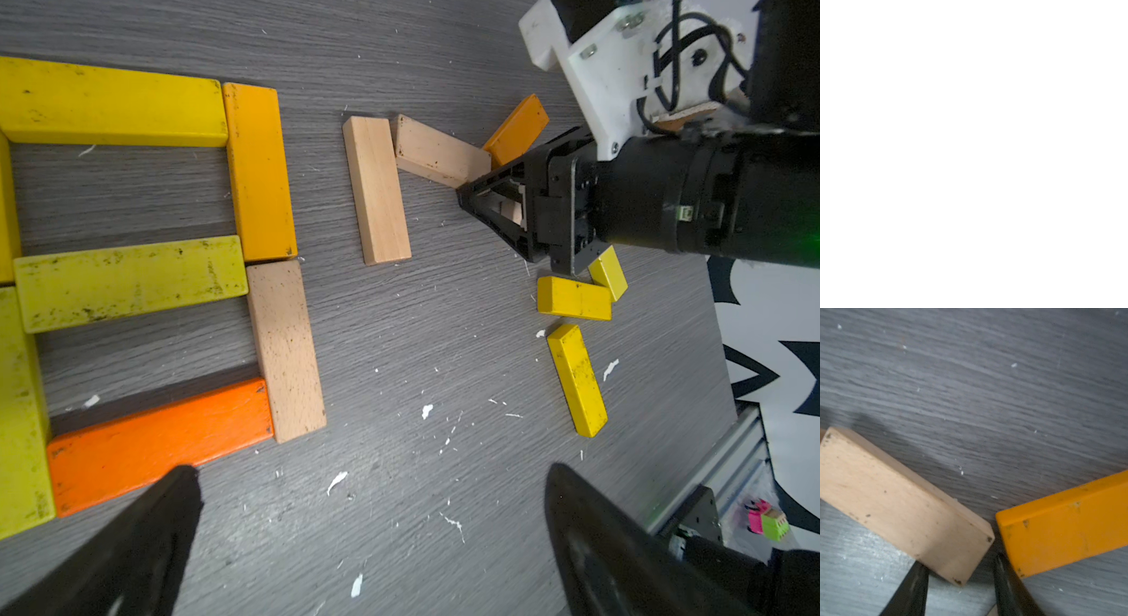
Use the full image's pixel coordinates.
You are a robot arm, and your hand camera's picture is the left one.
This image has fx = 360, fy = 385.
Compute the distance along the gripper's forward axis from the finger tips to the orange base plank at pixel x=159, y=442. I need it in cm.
5.3

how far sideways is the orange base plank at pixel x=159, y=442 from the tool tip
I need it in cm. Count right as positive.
-9.2

